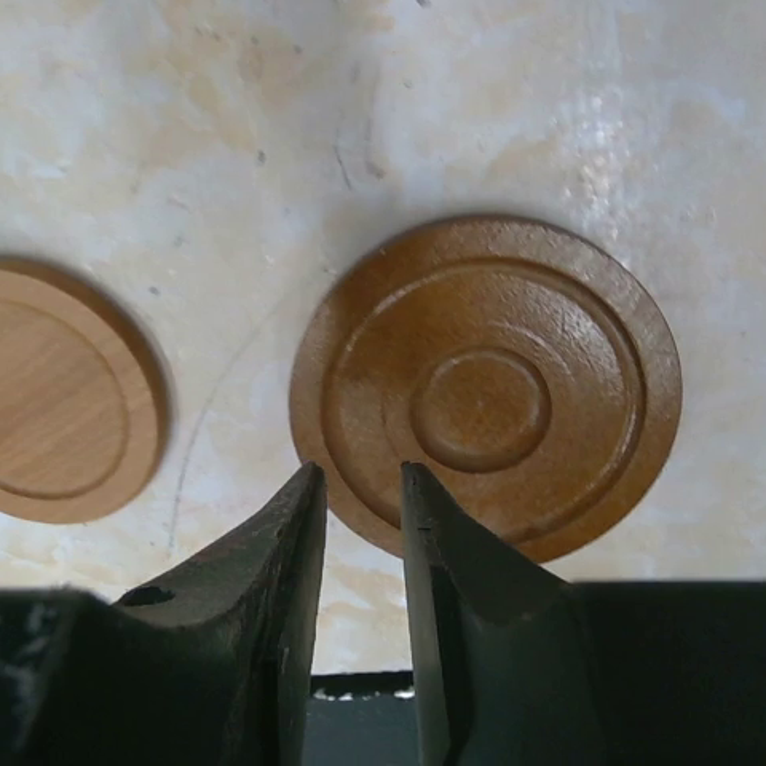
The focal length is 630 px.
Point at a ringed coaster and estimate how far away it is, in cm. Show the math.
Location: (487, 388)
Edges: (292, 378), (680, 395)
Size in pixels = √((680 − 292)² + (395 − 378)²) = 388 px
Real size ≈ 10.8 cm
Depth = focal length × real size / size in pixels = 630 × 10.8 / 388 = 17.5 cm
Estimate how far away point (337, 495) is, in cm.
19.6
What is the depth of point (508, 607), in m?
0.07
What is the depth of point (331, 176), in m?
0.16
